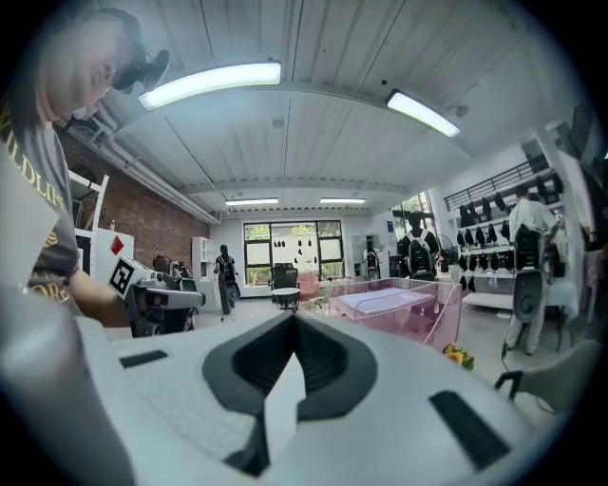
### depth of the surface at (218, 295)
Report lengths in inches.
129.2

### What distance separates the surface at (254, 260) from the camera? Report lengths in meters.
4.470

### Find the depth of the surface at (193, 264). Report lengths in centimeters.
317.2

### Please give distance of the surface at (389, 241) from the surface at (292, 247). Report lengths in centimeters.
366.8

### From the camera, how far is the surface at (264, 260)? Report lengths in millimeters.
4504

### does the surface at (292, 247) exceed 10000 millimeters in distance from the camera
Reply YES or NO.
NO

